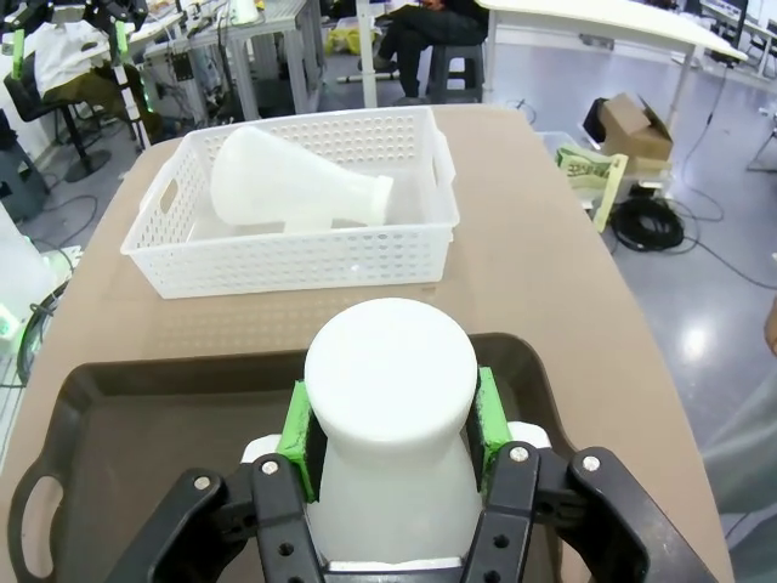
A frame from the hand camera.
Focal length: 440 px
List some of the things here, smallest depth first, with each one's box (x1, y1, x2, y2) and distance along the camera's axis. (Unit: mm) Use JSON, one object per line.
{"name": "brown serving tray", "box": [8, 334, 572, 583], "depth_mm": 293}
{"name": "white plastic basket", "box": [121, 107, 459, 299], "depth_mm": 422}
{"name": "cardboard box", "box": [600, 94, 673, 174], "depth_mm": 1607}
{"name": "white table", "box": [81, 12, 183, 64], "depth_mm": 1643}
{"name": "black cable coil", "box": [611, 198, 685, 253], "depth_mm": 1674}
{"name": "white table", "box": [154, 0, 324, 120], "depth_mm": 1731}
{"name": "gray stool", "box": [426, 45, 484, 103], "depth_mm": 2406}

